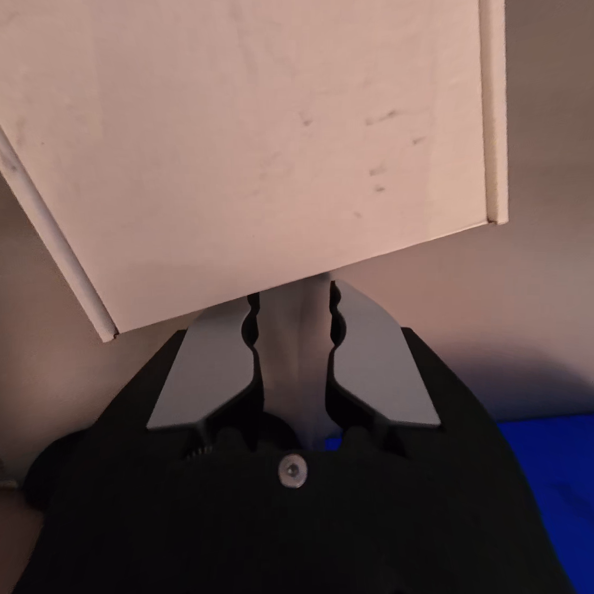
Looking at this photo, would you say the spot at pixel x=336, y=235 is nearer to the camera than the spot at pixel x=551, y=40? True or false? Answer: true
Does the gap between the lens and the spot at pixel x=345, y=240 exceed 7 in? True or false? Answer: false
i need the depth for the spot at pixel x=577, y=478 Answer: 6.0 in
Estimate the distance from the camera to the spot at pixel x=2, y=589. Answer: 6.4 in
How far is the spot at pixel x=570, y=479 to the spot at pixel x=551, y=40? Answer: 9.6 in
